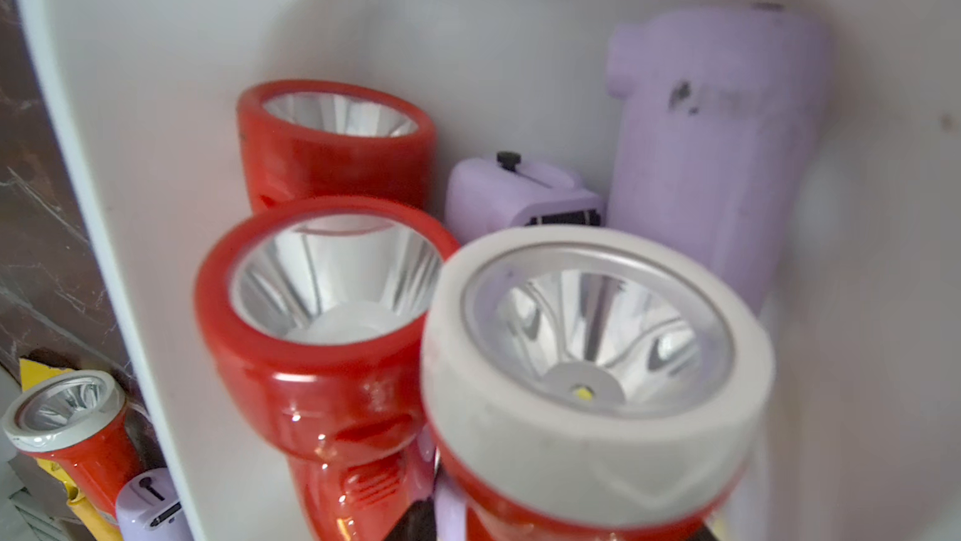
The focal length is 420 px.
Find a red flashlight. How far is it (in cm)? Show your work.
Position in the image: (314, 287)
Endpoints: (301, 502), (333, 197)
Apparent size = sqrt((333 - 301)**2 + (502 - 197)**2) = 307 px
Physical size ~ 6.8 cm
Depth = focal length * physical size / apparent size = 420 * 6.8 / 307 = 9.3 cm
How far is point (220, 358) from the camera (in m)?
0.075
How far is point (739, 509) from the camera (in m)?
0.103
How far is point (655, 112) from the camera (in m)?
0.075
